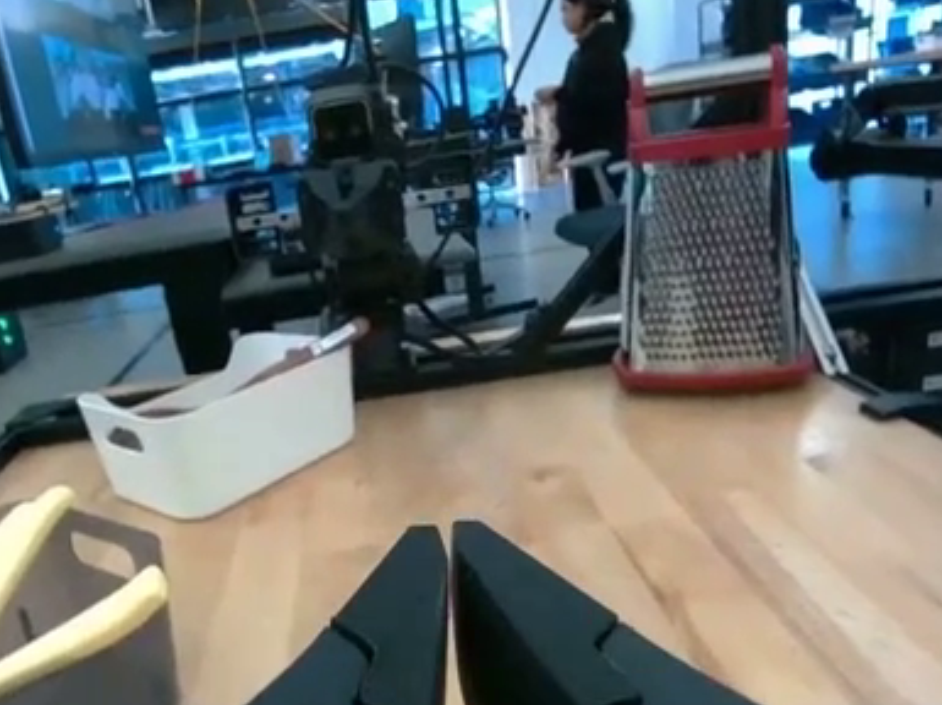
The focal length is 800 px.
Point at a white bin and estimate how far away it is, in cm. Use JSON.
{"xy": [192, 461], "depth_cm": 54.8}
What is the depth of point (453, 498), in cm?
53.7
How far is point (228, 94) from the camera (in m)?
4.034
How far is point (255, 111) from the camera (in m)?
4.065
